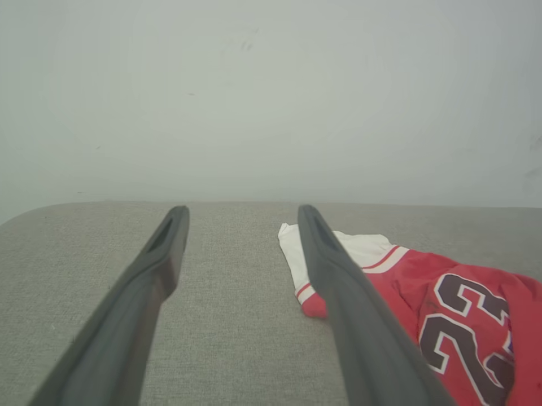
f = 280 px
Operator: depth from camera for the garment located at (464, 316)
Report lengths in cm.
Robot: That's 21.2 centimeters.
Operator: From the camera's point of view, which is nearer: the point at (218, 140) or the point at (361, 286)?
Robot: The point at (361, 286) is nearer.
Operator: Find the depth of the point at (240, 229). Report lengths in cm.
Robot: Approximately 40.6 centimeters.
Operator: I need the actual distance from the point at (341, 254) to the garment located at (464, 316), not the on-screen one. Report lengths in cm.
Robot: Roughly 19.4 centimeters.
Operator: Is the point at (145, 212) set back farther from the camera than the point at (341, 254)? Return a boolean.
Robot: true
